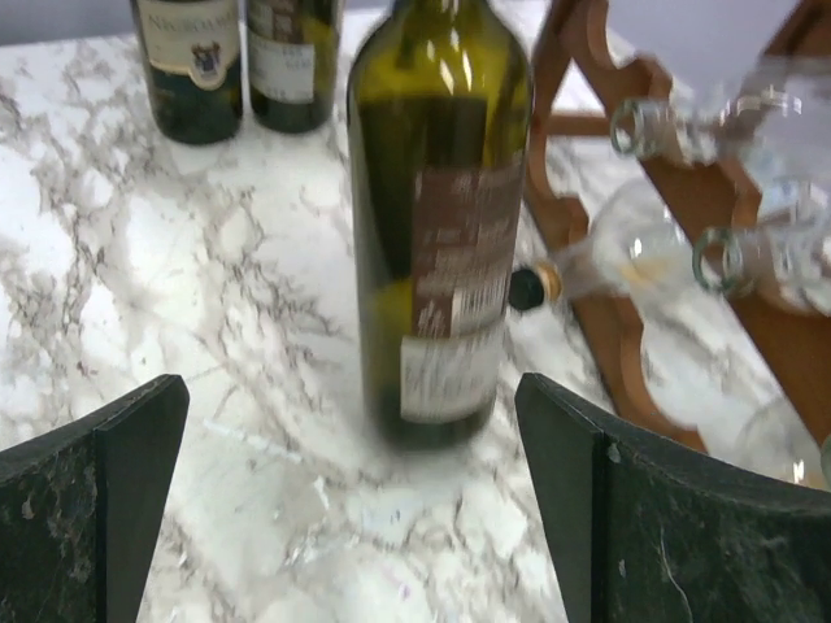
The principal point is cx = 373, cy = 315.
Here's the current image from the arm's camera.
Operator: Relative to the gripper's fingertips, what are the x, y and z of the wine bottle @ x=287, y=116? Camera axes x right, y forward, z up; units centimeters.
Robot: (-6.6, 31.6, 18.4)
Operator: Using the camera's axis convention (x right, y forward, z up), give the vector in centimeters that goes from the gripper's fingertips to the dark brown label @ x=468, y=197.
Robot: (4.1, 6.1, 6.3)
